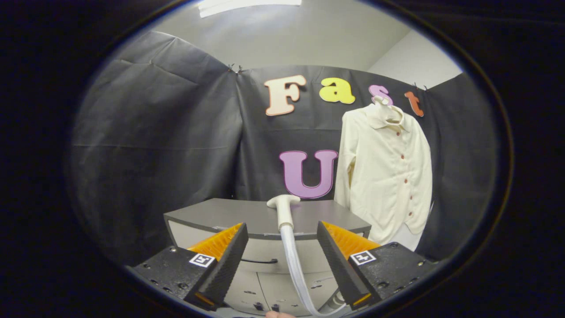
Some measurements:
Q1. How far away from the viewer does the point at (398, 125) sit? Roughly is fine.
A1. About 0.40 m from the camera.

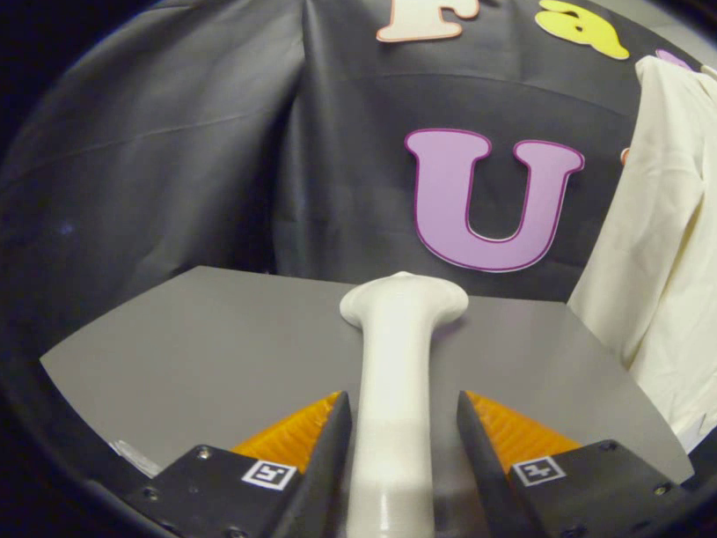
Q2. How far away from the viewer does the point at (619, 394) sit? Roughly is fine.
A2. About 0.13 m from the camera.

